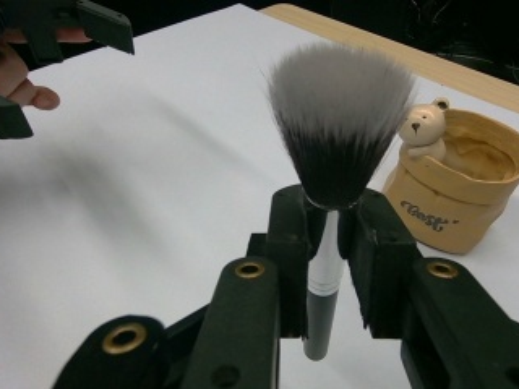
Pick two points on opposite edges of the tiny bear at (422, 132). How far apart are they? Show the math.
Physical size ≈ 3.1 cm
Edge pixels: (421, 156), (425, 104)
Size in the image = √((425 − 421)² + (156 − 104)²) = 52 px
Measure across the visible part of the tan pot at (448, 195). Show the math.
Physical size ≈ 7.4 cm
Edge pixels: (404, 144), (503, 209)
Size in the image = √((503 − 404)² + (209 − 144)²) = 118 px
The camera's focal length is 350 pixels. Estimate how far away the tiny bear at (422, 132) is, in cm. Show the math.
Depth = focal length × physical size / size in the image = 350 × 3.1 / 52 = 20.9 cm
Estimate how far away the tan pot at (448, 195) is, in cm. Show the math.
Depth = focal length × physical size / size in the image = 350 × 7.4 / 118 = 21.9 cm
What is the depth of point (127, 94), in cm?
41.8
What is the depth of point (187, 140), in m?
0.356
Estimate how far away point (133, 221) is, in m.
0.286
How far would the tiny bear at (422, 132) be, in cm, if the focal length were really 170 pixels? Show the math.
Depth = focal length × physical size / size in the image = 170 × 3.1 / 52 = 10.1 cm
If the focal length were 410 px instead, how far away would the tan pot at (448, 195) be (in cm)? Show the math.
Depth = focal length × physical size / size in the image = 410 × 7.4 / 118 = 25.7 cm
